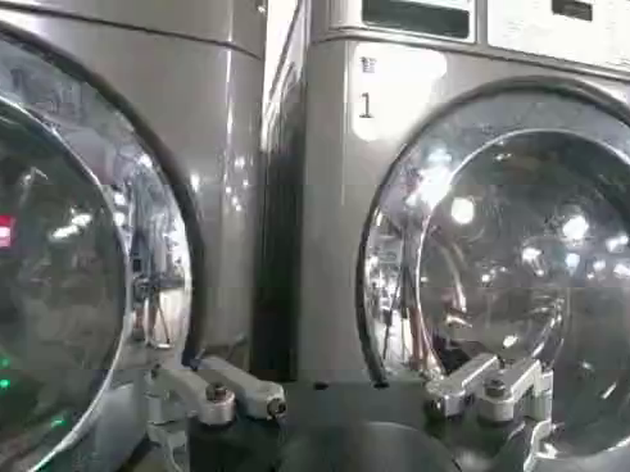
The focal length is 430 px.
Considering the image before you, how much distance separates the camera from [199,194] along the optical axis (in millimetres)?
546

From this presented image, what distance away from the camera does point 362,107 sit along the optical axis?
58.4cm

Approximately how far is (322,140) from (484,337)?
42.6 cm

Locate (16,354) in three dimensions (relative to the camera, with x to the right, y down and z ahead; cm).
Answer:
(-39.3, 15.6, 55.8)

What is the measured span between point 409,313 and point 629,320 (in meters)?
0.45

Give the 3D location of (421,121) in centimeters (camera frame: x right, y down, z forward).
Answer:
(15.3, -16.4, 60.8)

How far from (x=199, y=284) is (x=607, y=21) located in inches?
29.00

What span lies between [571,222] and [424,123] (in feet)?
1.16

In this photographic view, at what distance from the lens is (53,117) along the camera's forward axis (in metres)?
0.48

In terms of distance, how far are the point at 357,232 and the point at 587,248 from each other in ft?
1.50

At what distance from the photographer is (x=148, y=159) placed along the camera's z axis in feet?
1.68

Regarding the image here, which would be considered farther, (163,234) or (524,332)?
(524,332)

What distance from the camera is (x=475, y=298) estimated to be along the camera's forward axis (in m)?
0.71

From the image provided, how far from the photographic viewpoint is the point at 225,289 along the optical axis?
1.884 ft

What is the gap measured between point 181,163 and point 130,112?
83 mm

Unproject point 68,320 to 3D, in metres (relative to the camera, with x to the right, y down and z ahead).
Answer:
(-0.325, 0.111, 0.561)

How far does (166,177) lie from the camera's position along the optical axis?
52.4cm

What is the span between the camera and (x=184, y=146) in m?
0.54

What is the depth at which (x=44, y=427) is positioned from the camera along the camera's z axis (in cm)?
54.1

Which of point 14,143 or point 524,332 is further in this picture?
point 524,332
